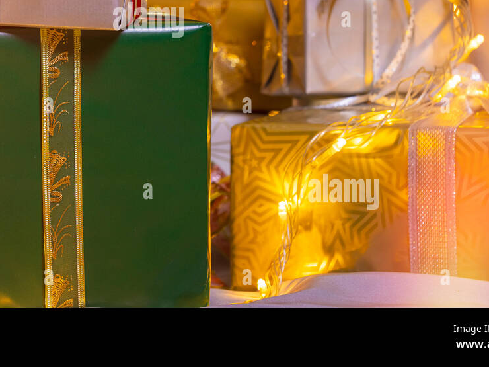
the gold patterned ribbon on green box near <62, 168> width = 2.8cm.
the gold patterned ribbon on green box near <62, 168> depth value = 82.8cm.
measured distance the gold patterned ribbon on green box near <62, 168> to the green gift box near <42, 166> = 1.4cm.
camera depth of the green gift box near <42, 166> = 82.6cm.
